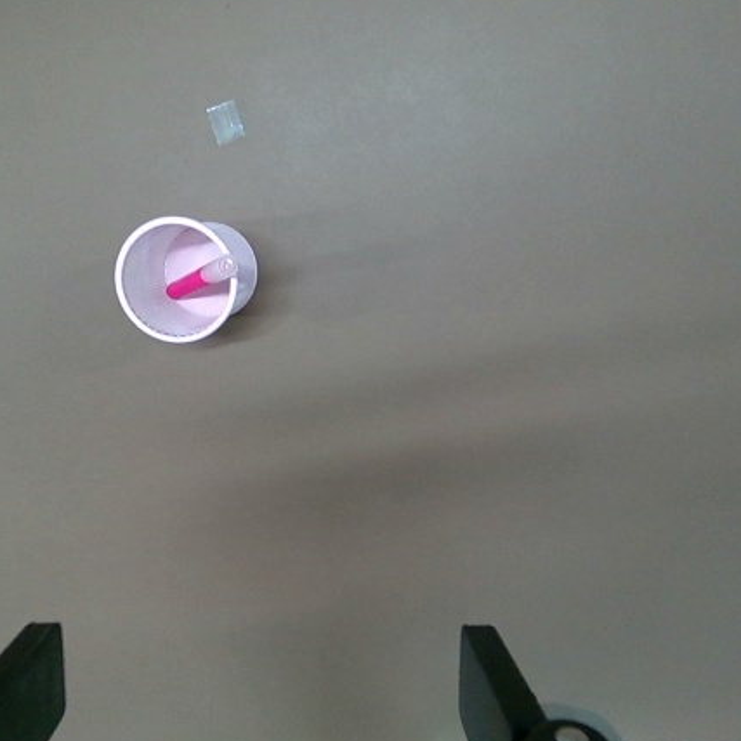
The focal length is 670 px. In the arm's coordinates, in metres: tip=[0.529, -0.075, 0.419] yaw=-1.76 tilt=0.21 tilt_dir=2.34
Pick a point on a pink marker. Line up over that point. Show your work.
Pink marker: pixel (222, 268)
Where the gripper would land: (354, 329)
Offset right in the image ≈ -0.084 m
Offset up in the image ≈ 0.062 m
Image right, in the arm's axes = (cos(yaw), sin(yaw)) = (cos(-1.76), sin(-1.76)) = (-0.188, -0.982)
Image up, in the arm's axes = (-sin(yaw), cos(yaw)) = (0.982, -0.188)
Move = offset right × image right + offset up × image up = -0.084 × (-0.188, -0.982) + 0.062 × (0.982, -0.188) = (0.077, 0.071) m
Goal = tip + move = (0.529, -0.075) + (0.077, 0.071) = (0.606, -0.004) m
Distance to move = √(0.077² + 0.071²) = 0.105 m
Lined up before the move (within 0.02 m)? 0.105 ≥ 0.02, so no
